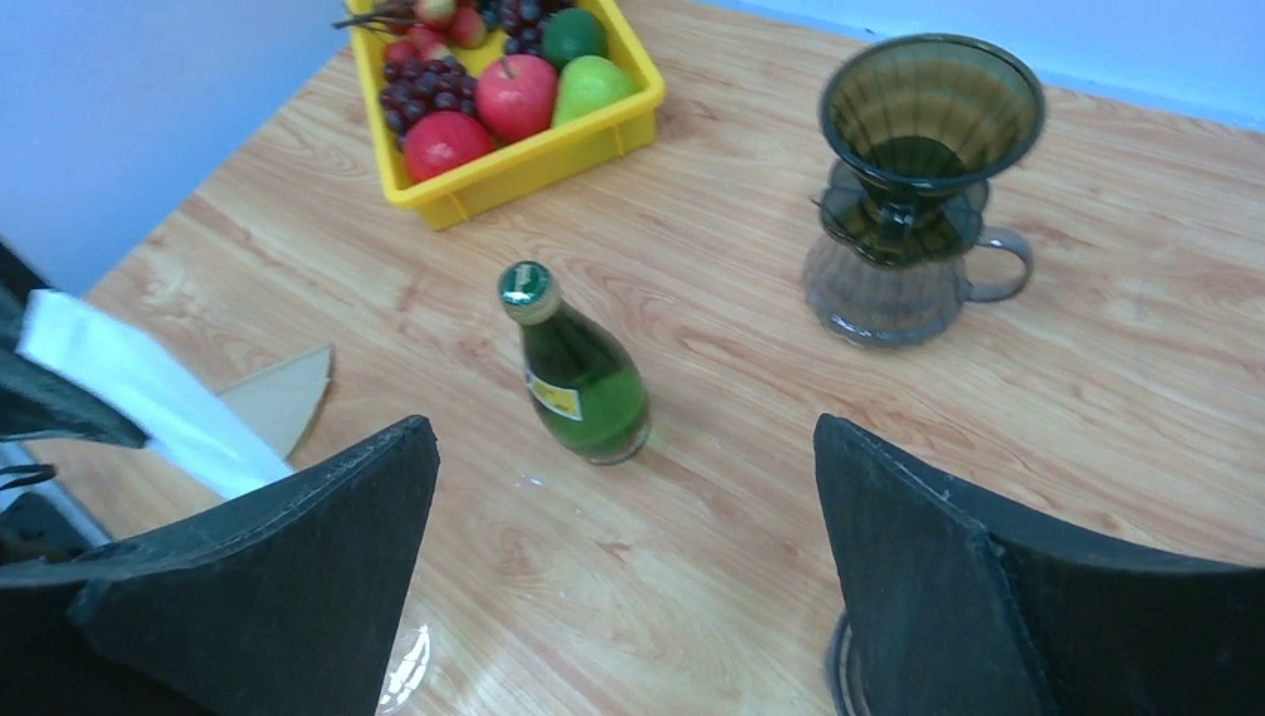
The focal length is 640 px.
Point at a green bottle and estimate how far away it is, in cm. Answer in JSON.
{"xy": [587, 388], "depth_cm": 34.9}
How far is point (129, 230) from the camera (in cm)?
68.1
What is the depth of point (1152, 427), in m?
0.39
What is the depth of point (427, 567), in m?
0.44
